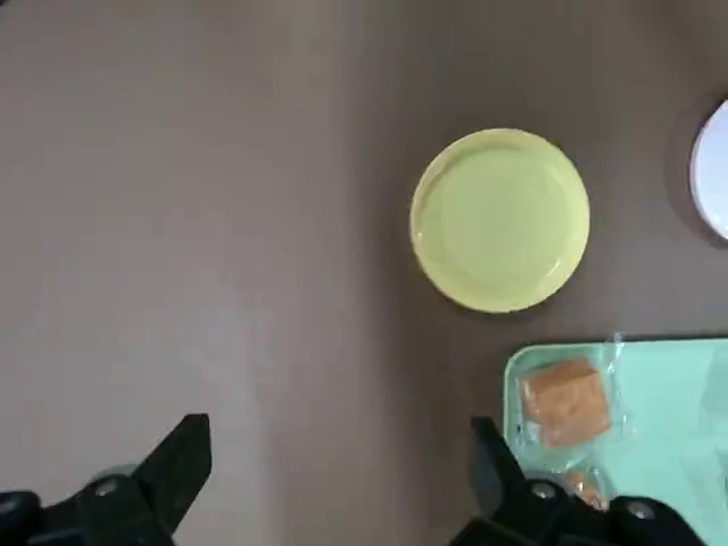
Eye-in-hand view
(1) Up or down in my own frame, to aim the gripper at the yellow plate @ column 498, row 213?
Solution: up
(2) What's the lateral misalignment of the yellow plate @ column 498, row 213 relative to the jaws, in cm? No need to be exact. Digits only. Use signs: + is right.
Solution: 14
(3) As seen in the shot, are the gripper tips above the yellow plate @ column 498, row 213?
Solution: no
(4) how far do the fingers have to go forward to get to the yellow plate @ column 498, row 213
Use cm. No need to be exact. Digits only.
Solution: 32
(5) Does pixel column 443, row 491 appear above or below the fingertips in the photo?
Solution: below
